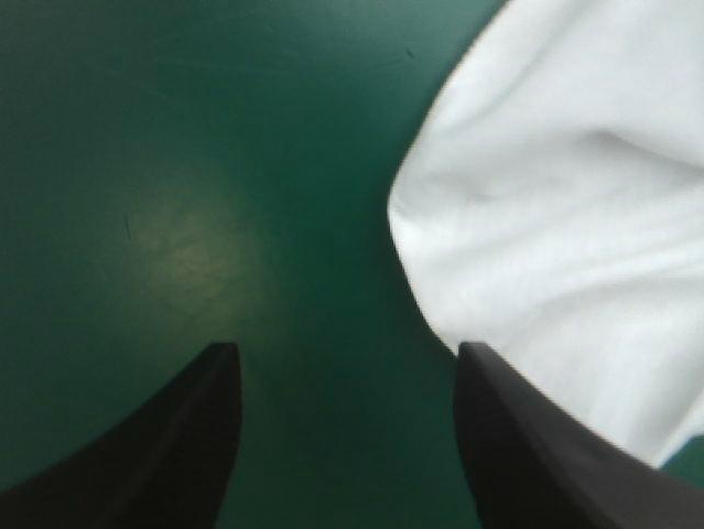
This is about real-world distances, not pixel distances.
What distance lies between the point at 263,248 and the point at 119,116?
0.056 metres

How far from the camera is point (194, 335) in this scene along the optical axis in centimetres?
17.7

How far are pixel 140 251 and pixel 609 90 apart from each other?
14.2 centimetres

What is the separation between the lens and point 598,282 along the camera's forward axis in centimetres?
16.2

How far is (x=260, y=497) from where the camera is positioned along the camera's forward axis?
0.195 metres

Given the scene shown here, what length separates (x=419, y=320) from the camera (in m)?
0.170

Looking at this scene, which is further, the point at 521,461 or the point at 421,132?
the point at 421,132

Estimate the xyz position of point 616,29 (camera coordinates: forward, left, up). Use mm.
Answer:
(139, -68, 61)

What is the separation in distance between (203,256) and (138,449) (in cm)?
9.7

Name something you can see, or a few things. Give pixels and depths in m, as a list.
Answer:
- T-shirt (571,241): 0.159 m

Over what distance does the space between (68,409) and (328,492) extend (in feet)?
0.304

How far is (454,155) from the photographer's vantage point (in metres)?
0.151

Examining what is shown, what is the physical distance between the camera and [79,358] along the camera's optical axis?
0.182 metres

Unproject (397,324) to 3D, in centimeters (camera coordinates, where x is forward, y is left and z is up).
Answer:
(17.1, -1.4, -1.9)

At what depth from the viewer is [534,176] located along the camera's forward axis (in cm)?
15.2

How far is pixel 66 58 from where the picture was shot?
15.2 cm

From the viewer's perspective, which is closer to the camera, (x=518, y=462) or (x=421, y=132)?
(x=518, y=462)
